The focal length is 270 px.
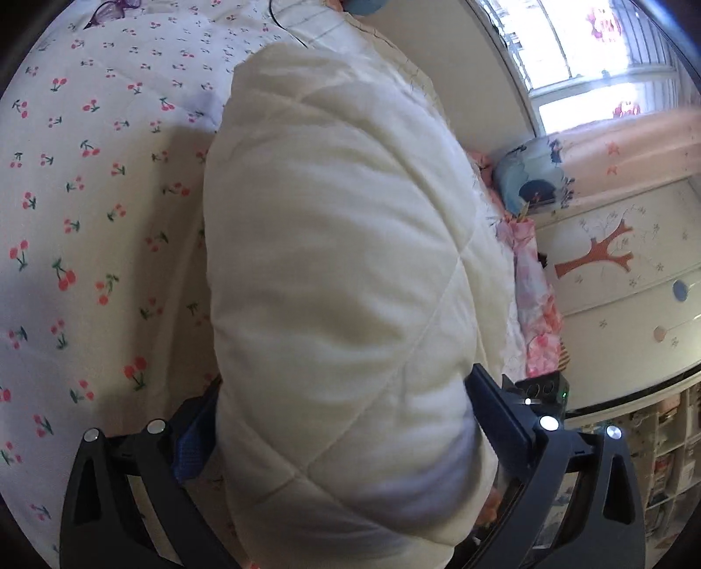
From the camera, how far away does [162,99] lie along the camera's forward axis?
0.104 meters

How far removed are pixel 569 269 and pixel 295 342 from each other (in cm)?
193.4

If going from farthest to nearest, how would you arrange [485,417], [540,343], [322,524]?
[540,343] → [485,417] → [322,524]

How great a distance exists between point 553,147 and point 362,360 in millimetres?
1447

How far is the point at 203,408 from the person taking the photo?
80 millimetres

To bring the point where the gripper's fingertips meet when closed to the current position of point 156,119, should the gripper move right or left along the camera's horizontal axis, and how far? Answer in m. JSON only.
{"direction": "left", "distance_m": 0.116}

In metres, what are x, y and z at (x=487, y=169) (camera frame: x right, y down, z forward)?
(0.681, -0.625, 1.127)

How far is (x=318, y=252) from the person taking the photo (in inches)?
3.08

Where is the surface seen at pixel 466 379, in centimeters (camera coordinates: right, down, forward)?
(4.9, 3.6, 10.3)

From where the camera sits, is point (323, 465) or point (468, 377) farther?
point (468, 377)

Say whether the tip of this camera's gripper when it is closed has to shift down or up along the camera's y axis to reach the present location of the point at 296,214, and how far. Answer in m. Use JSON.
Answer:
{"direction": "up", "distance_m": 0.059}

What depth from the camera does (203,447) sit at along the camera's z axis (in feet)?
0.244

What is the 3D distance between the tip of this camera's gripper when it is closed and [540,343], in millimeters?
1133

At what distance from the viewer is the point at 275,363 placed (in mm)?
74

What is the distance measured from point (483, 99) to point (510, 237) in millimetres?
617

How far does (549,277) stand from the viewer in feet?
4.745

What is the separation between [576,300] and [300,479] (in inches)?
74.15

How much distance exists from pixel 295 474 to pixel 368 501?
0.98 inches

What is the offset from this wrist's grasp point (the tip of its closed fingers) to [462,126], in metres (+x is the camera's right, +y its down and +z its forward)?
(0.492, -0.786, 0.835)

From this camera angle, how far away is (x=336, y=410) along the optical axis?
0.237 feet

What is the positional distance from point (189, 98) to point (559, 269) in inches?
77.30

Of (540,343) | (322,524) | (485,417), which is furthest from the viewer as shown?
(540,343)

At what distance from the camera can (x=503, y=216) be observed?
1.055 m

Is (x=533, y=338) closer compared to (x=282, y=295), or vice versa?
(x=282, y=295)

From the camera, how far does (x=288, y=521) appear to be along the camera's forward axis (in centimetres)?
6.5

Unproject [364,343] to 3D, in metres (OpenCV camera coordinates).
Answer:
(0.004, 0.014, 0.078)

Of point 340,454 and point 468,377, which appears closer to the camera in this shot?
point 340,454
